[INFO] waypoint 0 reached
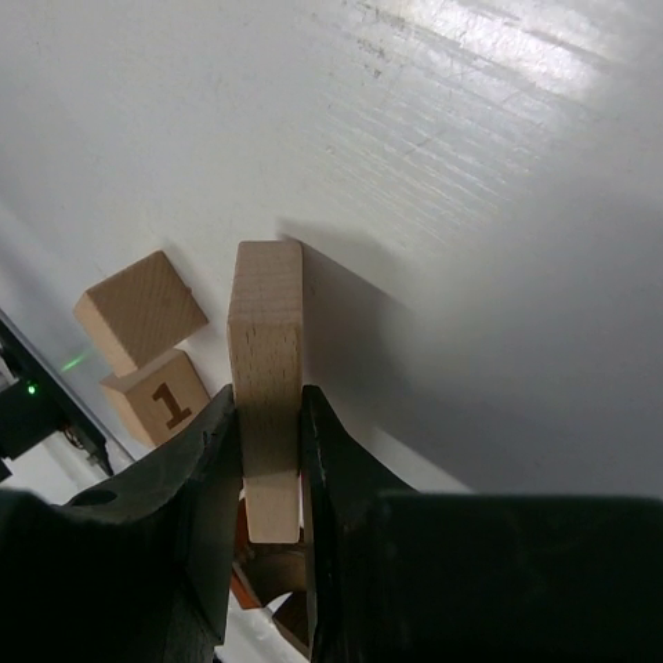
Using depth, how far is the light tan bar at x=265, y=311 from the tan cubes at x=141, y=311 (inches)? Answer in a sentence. The straight-line distance between the light tan bar at x=265, y=311 and the tan cubes at x=141, y=311 is 3.0 inches.
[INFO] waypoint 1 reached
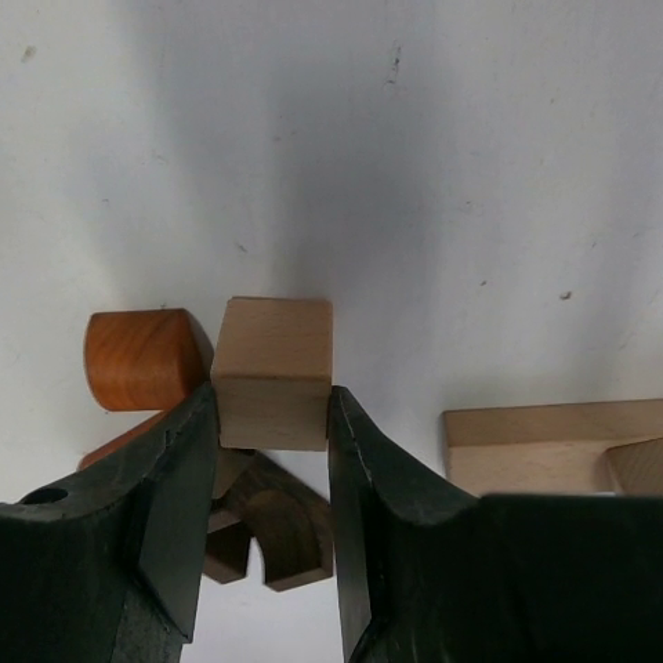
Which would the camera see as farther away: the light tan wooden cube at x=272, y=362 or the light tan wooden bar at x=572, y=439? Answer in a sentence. Comparing the light tan wooden cube at x=272, y=362 with the light tan wooden bar at x=572, y=439, the object at greater depth is the light tan wooden bar.
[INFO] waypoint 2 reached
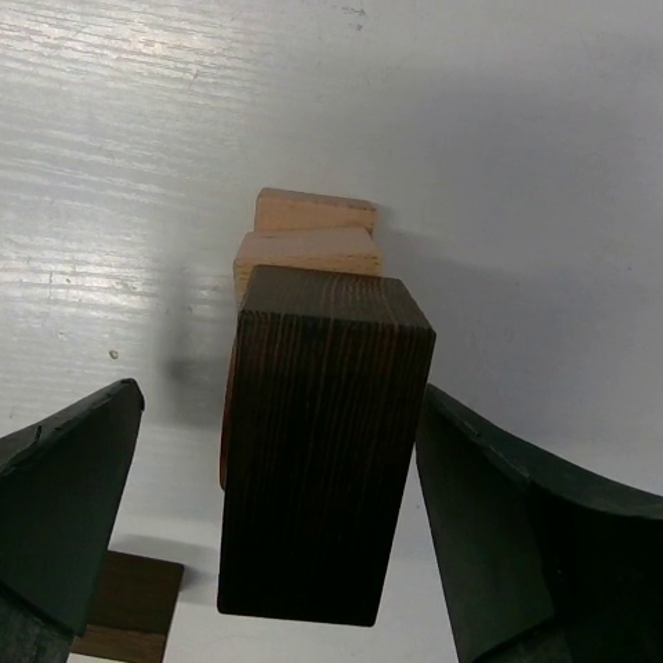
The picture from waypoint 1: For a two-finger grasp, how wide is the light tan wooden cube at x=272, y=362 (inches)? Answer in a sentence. Width-wise, the light tan wooden cube at x=272, y=362 comes in at 1.2 inches.
